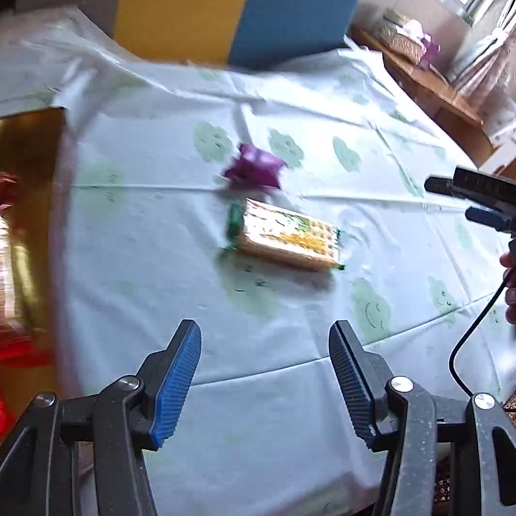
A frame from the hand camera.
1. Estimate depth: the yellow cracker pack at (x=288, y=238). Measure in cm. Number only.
25.2
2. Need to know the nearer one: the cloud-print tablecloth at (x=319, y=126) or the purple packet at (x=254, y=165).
purple packet
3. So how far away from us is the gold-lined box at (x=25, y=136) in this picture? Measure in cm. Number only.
19.1
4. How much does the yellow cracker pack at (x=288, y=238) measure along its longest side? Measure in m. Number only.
0.103
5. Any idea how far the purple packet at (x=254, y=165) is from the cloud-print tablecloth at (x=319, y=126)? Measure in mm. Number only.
188
